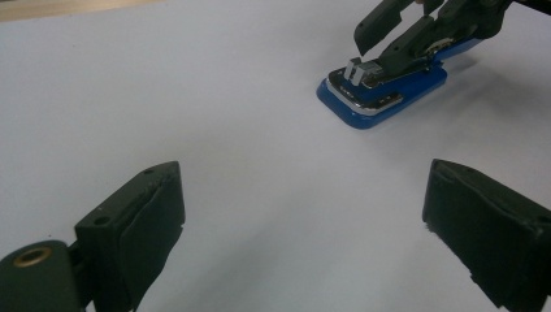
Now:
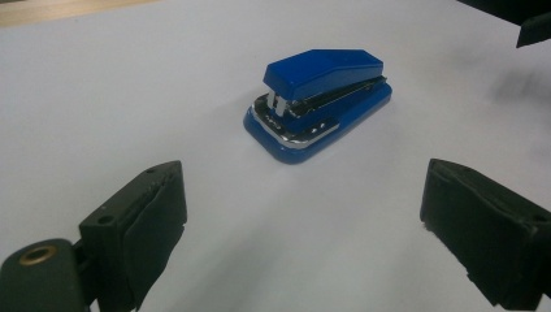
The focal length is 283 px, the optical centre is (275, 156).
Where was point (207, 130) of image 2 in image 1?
[286, 98]
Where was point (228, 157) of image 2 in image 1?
[306, 120]
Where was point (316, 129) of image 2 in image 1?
[384, 100]
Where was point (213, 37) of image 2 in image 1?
[282, 23]
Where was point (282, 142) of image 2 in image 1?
[354, 108]
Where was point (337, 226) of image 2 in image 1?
[404, 180]
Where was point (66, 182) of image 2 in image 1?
[180, 129]
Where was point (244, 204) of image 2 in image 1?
[324, 157]
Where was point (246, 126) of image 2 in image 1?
[319, 97]
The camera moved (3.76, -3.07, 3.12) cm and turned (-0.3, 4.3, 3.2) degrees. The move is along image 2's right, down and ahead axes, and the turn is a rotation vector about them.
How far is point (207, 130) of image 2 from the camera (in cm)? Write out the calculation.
Same point in image 1: (286, 98)
Lens distortion: small
With the camera's turn undone = (286, 98) rotated by (0.3, -4.3, -3.2) degrees = (261, 97)
Disparity in x = 261 - 207 = 54 px
Pixels from centre = 261 - 275 = -14 px
Depth = (focal length * move right - pixels from centre * move ahead) / disparity = (283 * 3.76 - (-14) * 3.12) / 54 = (1064.08 - (-43.68)) / 54 = 1107.76 / 54 = 20.5 cm
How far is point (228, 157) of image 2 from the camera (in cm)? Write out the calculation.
Same point in image 1: (306, 120)
Lens distortion: small
With the camera's turn undone = (306, 120) rotated by (0.3, -4.3, -3.2) degrees = (283, 118)
Disparity in x = 283 - 228 = 55 px
Pixels from centre = 283 - 275 = 8 px
Depth = (focal length * move right - pixels from centre * move ahead) / disparity = (283 * 3.76 - 8 * 3.12) / 55 = (1064.08 - 24.96) / 55 = 1039.12 / 55 = 18.9 cm
